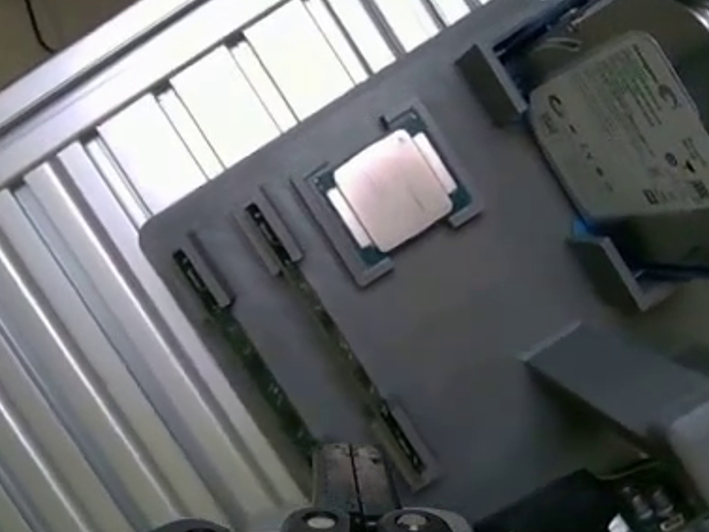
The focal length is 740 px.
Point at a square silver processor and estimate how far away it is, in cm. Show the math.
Position in the image: (395, 188)
Edges: (344, 221), (441, 160)
Apparent span = sqrt((441 - 344)**2 + (221 - 160)**2) = 115 px
Physical span ~ 4.9 cm
Depth = focal length * physical span / apparent span = 740 * 4.9 / 115 = 31.5 cm
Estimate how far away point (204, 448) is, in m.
0.34
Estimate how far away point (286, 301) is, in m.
0.33
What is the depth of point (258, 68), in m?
0.34
